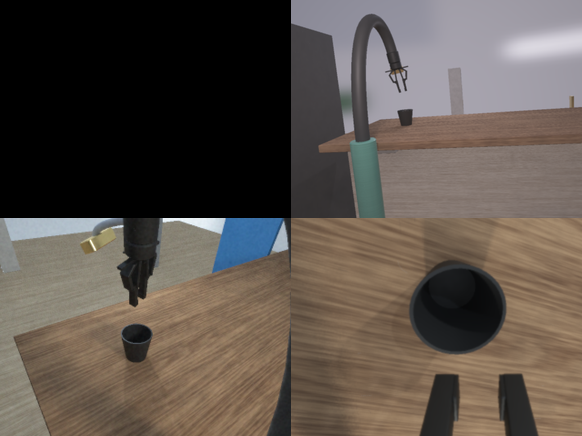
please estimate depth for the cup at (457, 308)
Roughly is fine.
28 cm
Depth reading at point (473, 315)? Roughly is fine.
26 cm
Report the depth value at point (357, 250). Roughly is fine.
26 cm
